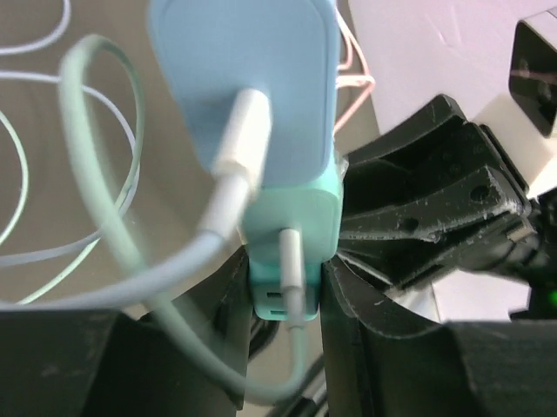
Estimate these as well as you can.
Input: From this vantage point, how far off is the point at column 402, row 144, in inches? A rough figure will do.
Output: Roughly 7 in
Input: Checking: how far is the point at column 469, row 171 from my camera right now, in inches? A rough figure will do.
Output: Roughly 7 in
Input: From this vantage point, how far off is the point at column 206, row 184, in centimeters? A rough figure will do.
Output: Roughly 34 cm
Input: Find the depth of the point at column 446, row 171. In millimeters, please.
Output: Roughly 178 mm
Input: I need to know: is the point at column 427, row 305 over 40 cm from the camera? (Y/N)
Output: Y
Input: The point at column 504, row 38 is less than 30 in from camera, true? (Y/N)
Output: Y
